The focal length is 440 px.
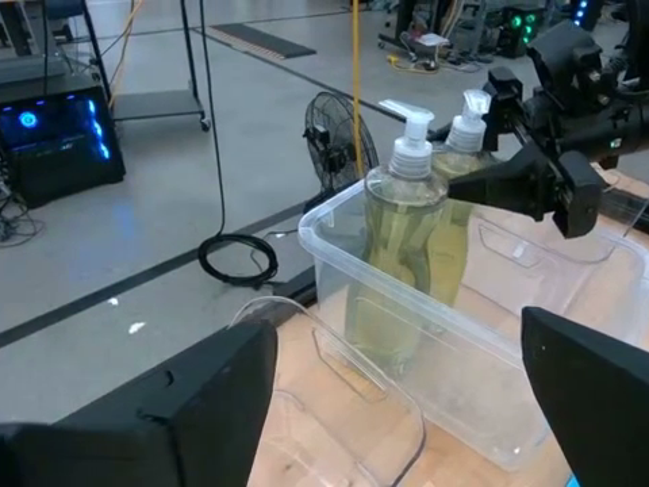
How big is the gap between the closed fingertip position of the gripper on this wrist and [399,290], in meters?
0.199

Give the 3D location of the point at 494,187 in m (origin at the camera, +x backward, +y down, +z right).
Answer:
(-0.317, -0.042, 0.126)

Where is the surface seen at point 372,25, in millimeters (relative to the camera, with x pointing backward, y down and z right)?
(-5409, -2709, 602)

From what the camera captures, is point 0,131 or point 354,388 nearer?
point 354,388

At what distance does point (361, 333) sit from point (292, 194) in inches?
79.23

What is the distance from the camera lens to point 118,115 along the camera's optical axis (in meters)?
2.807

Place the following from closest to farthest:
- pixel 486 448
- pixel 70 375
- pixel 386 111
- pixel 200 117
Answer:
pixel 486 448, pixel 70 375, pixel 200 117, pixel 386 111

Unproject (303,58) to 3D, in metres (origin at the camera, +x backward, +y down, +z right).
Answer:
(-4.398, -1.840, -0.202)

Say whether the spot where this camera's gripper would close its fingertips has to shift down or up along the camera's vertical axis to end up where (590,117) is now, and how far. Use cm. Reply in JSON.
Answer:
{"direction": "up", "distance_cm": 11.1}

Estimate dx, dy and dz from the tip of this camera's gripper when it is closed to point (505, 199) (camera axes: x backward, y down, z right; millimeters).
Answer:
(-213, -53, 119)

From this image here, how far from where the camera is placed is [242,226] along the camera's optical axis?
2110 millimetres

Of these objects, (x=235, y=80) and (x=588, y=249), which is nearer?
(x=588, y=249)

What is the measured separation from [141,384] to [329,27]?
589.7 cm

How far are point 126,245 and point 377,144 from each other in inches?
65.90

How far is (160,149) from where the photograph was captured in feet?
8.882

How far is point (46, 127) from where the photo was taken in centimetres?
213.5

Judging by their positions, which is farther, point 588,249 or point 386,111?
point 386,111

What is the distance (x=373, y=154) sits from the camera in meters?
1.734

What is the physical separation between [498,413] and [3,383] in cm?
160.3

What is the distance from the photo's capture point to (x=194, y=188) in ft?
7.774

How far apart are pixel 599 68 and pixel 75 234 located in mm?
2183

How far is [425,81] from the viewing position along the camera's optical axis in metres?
3.992

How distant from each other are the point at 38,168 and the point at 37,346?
103.3 centimetres

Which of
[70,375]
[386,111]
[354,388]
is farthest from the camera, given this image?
[386,111]

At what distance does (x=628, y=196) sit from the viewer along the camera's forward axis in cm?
67.6

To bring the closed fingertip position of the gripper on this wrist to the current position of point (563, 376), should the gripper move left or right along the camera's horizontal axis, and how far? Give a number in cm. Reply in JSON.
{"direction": "right", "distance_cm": 3.0}

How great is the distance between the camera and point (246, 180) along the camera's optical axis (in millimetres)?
2451
